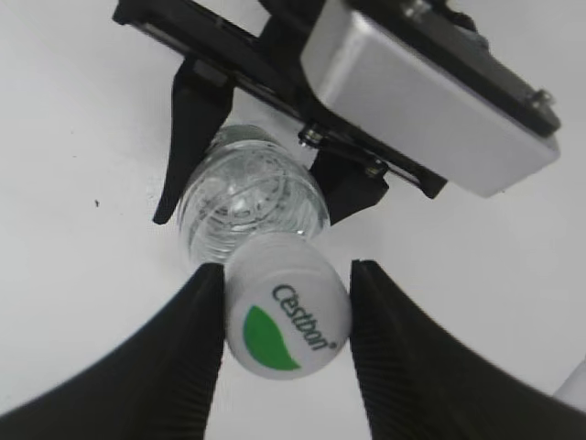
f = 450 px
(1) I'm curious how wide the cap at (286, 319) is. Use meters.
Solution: 0.029 meters
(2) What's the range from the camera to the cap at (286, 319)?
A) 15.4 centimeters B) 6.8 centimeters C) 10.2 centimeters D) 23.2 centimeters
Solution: C
